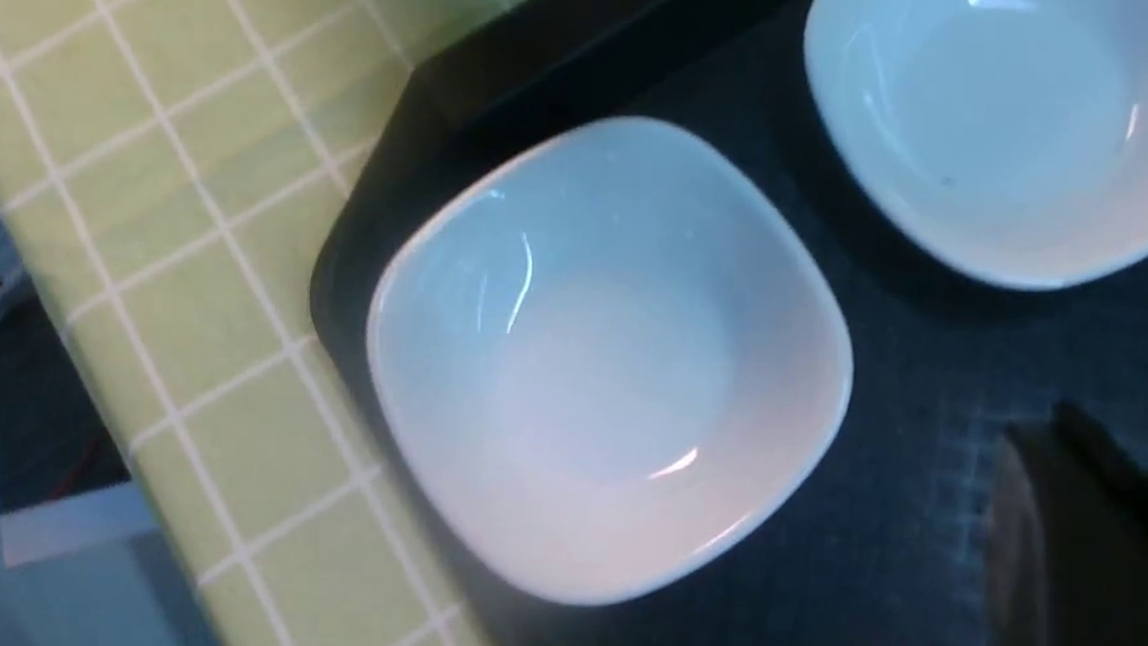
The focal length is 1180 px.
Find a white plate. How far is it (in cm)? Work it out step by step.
Location: (615, 364)
Edges: (423, 490), (793, 233)
Apparent size = √((793 − 423)² + (490 − 233)²) = 450 px
Actual size ≈ 12.8 cm
Depth = focal length × actual size / apparent size = 1180 × 12.8 / 450 = 33.6 cm
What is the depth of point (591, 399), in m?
0.351
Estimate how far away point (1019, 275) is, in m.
0.334
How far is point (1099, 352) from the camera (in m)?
0.350
